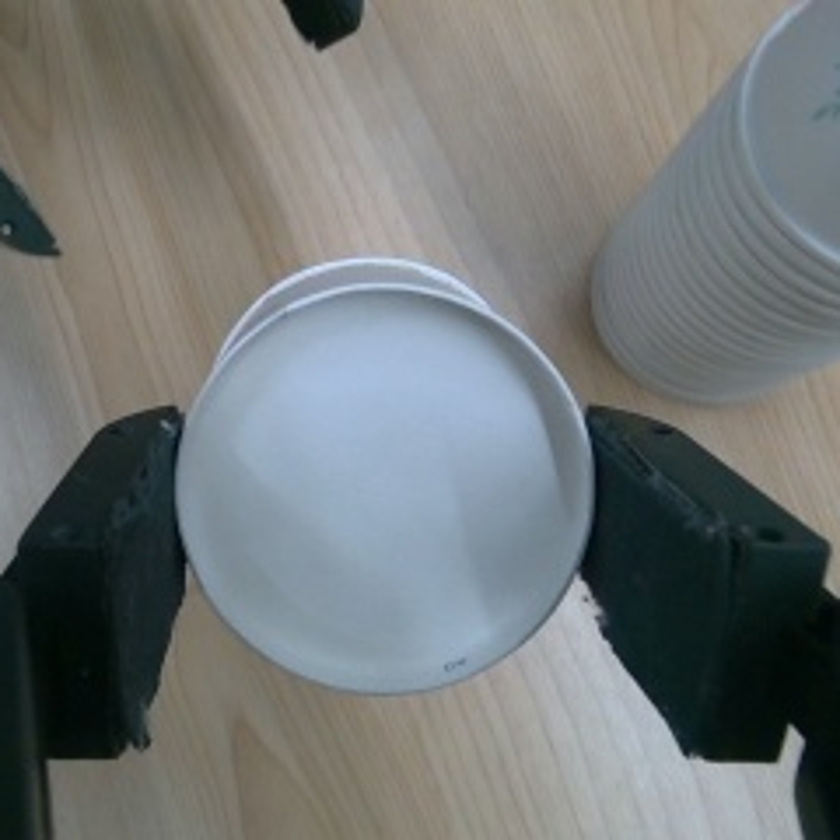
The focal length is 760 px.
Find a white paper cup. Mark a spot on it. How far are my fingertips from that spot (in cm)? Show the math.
Where the fingertips would meet: pixel (373, 463), depth ≈ 11.2 cm
White paper cup: pixel (383, 463), depth ≈ 9.1 cm
Ahead = object depth - fingertip depth = 9.1 - 11.2 = -2.1 cm
Right of the fingertips ≈ -0.1 cm
Down from the fingertips ≈ -0.1 cm
Total distance = √(ahead² + right² + down²) = √((-2.1)² + (-0.1)² + (-0.1)²) = 2.1 cm
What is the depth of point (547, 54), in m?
0.27
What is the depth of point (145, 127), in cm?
27.4
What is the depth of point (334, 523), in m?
0.09
